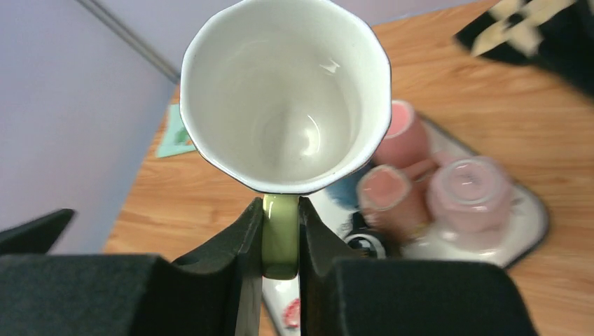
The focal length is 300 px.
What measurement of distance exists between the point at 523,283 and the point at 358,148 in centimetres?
32.6

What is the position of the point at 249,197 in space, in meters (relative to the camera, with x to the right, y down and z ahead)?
(-0.084, 0.057, 0.558)

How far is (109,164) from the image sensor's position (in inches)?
29.97

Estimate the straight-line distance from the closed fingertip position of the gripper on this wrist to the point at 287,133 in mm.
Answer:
36

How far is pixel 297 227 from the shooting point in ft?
0.393

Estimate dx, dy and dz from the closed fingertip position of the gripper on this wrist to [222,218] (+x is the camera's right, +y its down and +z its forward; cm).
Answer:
(-12.9, 7.9, 41.6)

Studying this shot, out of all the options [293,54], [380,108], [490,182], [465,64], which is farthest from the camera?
[465,64]

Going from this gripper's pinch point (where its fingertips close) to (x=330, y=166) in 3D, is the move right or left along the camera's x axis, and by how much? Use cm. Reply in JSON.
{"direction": "right", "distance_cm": 2.2}

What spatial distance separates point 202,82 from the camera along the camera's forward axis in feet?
0.383

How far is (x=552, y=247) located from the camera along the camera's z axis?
0.319 meters

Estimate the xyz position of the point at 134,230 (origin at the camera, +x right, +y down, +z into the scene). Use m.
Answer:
(-0.359, 0.146, 0.674)

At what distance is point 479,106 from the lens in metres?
0.427

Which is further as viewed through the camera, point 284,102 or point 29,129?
point 29,129

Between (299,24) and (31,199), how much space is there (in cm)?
76.4

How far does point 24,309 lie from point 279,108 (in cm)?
12.7

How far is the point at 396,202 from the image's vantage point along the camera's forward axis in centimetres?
31.4

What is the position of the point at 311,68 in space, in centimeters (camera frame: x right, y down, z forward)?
(0.8, -4.4, 13.6)

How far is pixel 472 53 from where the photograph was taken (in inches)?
18.34

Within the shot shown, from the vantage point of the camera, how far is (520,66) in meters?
0.424

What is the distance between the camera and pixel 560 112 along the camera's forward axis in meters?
0.374

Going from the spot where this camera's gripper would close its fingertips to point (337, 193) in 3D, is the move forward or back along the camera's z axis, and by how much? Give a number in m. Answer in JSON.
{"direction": "forward", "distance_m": 0.256}

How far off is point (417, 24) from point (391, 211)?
0.405m

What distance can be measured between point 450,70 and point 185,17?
0.593 meters

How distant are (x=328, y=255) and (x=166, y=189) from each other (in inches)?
26.78

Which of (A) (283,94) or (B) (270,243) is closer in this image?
(B) (270,243)

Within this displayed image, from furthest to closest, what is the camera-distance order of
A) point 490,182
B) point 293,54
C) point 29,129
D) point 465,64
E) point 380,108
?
1. point 29,129
2. point 465,64
3. point 490,182
4. point 293,54
5. point 380,108

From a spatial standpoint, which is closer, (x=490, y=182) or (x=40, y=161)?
(x=490, y=182)
